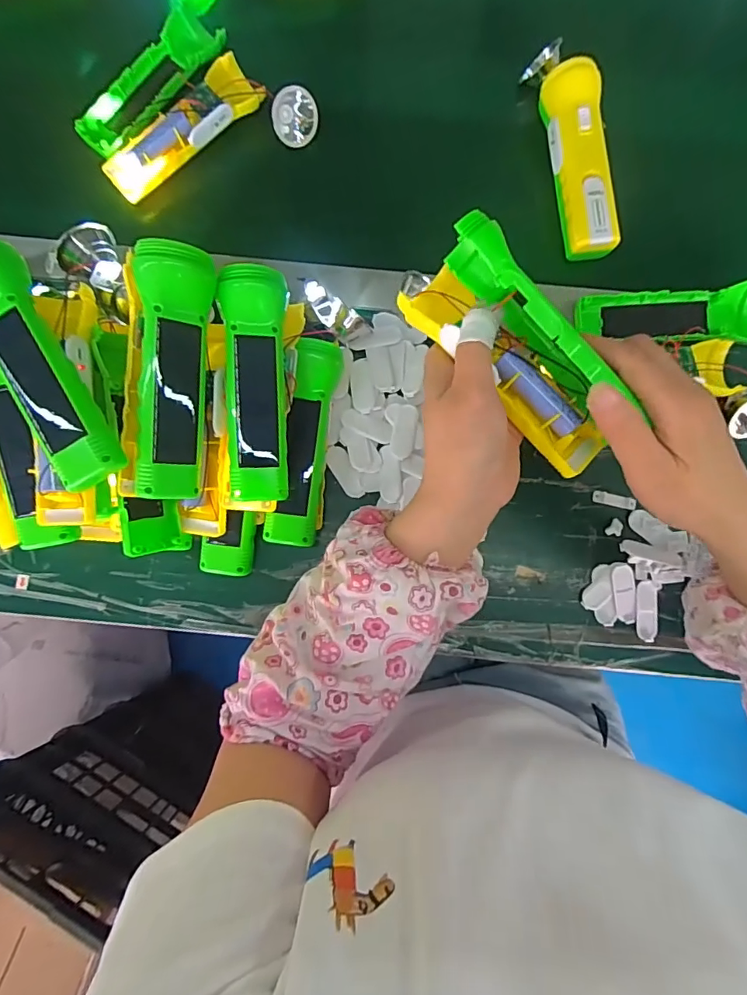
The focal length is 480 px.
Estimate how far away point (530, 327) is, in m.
0.287
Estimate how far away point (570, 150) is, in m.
0.421
